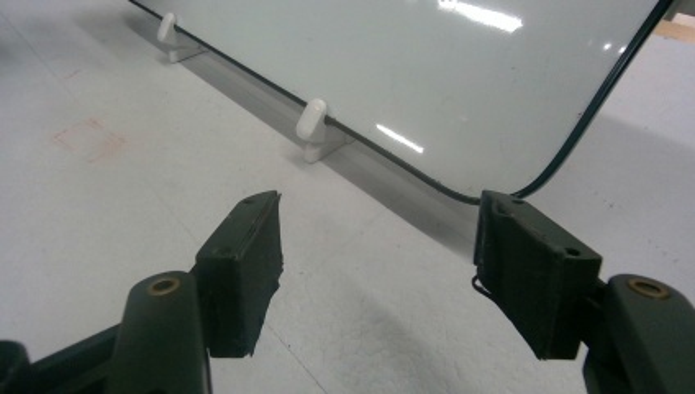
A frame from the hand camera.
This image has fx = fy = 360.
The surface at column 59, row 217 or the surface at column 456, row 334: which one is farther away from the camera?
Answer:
The surface at column 59, row 217, it's more distant.
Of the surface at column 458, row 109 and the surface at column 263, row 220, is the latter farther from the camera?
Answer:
Nope.
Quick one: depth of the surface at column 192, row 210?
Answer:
Somewhere near 18.3 centimetres.
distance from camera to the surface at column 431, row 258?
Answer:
16.3 centimetres, roughly.
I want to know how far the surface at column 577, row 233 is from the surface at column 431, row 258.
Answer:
Around 7.4 centimetres.
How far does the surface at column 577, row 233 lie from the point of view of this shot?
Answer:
Its depth is about 17.0 centimetres.
